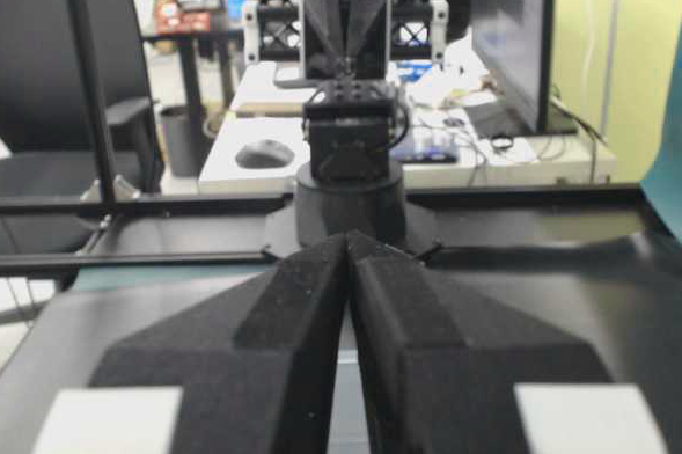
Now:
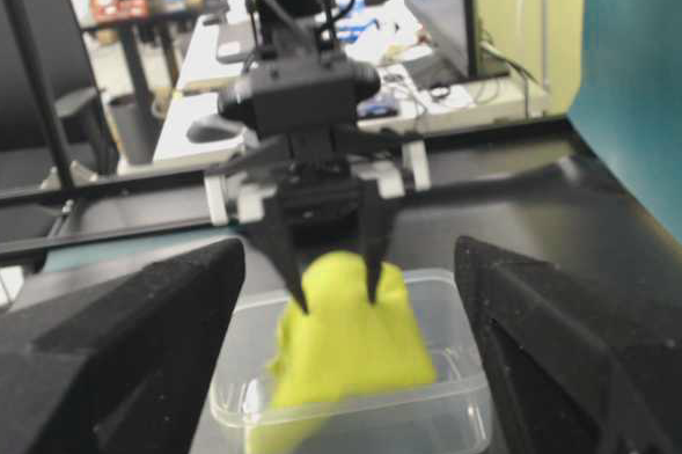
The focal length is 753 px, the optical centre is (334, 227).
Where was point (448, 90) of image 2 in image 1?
[511, 143]
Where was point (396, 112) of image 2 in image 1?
[454, 160]
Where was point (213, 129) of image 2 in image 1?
[263, 155]
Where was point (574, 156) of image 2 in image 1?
[648, 233]
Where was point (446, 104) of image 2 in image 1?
[507, 157]
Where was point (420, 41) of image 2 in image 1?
[485, 87]
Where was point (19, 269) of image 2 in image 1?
[50, 283]
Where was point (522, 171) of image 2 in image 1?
[589, 242]
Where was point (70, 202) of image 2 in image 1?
[108, 216]
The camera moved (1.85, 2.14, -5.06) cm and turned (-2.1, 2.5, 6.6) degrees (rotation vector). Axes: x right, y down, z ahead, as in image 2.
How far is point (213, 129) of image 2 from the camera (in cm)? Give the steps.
In image 1: (263, 155)
Lens distortion: small
Corrected for the turn = (263, 155) rotated by (2.1, -2.5, -6.6) degrees = (220, 137)
Shift in y = 137 - 129 = 8 px, too small to triangulate
Depth: about 126.1 cm
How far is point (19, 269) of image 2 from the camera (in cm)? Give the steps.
In image 1: (50, 283)
Lens distortion: small
Corrected for the turn = (50, 283) rotated by (2.1, -2.5, -6.6) degrees = (20, 291)
Shift in y = 291 - 269 = 22 px
Pixels from centre = 291 - 227 = 64 px
Depth = (focal length * move down - pixels from centre * move ahead) / shift = (753 * 2.14 - 64 * (-5.06)) / 22 = (1611.42 - (-323.84)) / 22 = 1935.26 / 22 = 88.0 cm
